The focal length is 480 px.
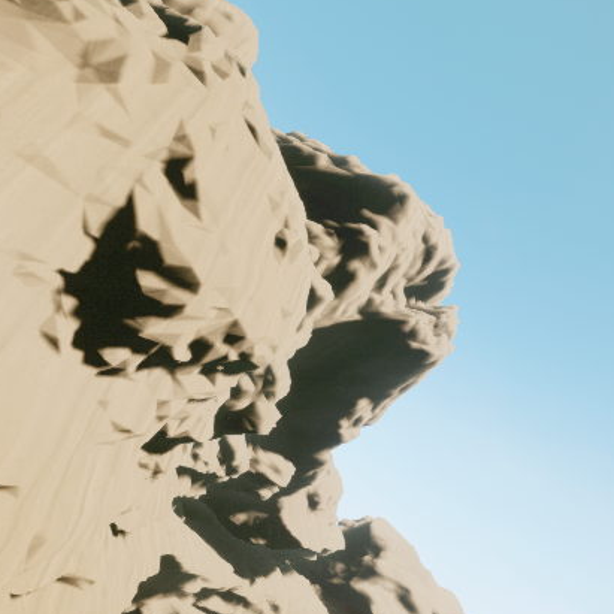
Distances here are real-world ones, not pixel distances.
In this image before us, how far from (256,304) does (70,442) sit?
763cm

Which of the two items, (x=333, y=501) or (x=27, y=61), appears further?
(x=333, y=501)

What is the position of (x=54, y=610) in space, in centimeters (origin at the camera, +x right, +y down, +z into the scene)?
(-665, 802, 1220)

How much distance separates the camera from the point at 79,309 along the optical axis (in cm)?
1301

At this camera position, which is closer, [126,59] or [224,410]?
[126,59]

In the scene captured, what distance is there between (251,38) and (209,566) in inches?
1508

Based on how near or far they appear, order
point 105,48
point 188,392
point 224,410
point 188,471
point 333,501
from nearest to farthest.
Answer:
point 105,48 < point 188,392 < point 224,410 < point 188,471 < point 333,501

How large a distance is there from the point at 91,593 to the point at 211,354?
7.96m

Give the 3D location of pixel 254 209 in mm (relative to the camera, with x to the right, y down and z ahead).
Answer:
(-1903, -3515, 18172)

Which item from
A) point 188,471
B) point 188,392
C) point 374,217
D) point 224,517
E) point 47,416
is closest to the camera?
point 47,416

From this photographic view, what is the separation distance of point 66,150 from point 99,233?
239 cm

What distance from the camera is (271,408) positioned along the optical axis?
94.5 feet

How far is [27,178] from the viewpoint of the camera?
11.0 metres

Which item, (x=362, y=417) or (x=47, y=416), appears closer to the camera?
(x=47, y=416)

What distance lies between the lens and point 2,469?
10156 mm

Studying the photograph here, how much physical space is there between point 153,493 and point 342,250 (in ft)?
70.4

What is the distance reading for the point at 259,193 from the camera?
1843cm

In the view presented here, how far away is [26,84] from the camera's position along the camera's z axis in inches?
402

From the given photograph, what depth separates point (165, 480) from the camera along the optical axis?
76.5 feet

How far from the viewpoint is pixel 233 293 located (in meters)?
16.0

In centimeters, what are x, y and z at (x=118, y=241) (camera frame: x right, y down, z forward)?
(-522, -177, 1375)

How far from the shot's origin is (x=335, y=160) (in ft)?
130

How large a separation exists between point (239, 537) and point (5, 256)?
44.7 m
